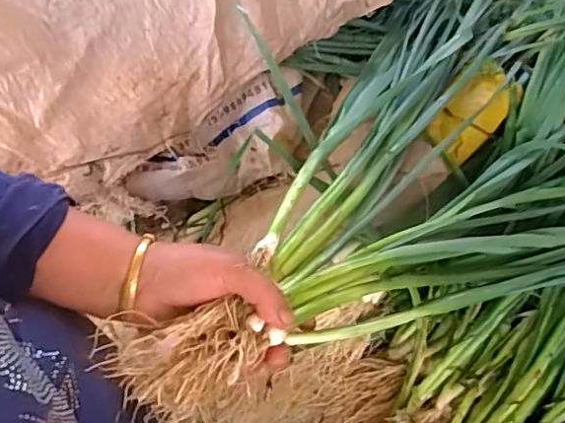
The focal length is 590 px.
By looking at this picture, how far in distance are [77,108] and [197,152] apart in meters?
0.129

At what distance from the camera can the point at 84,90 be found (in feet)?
1.975

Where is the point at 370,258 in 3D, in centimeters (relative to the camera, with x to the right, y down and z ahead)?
(6.5, 3.5, 43.6)

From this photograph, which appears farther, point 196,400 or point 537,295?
point 537,295

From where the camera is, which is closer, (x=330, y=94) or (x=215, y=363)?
(x=215, y=363)

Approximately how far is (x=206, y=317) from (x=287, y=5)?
0.401 meters

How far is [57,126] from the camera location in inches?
23.51

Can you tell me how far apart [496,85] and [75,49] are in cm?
43.9

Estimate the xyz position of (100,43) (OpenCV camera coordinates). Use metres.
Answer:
(-0.190, -0.174, 0.613)

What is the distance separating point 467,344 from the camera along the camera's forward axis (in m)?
0.552

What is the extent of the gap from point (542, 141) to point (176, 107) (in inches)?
14.69

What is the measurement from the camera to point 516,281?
1.632 feet

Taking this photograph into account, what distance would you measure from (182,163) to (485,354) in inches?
14.13

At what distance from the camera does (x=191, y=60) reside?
2.067ft

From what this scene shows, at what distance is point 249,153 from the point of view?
65.2 cm

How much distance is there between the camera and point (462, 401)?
0.555m

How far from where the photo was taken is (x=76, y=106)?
0.602 meters

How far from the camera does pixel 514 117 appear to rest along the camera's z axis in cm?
60.0

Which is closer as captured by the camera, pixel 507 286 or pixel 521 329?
pixel 507 286

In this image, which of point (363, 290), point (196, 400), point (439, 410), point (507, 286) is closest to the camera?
point (196, 400)

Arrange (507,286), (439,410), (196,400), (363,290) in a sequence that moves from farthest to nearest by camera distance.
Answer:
(439,410) > (507,286) > (363,290) > (196,400)

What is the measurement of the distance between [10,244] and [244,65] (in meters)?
0.365

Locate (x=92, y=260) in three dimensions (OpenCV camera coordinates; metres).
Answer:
(-0.121, 0.031, 0.374)
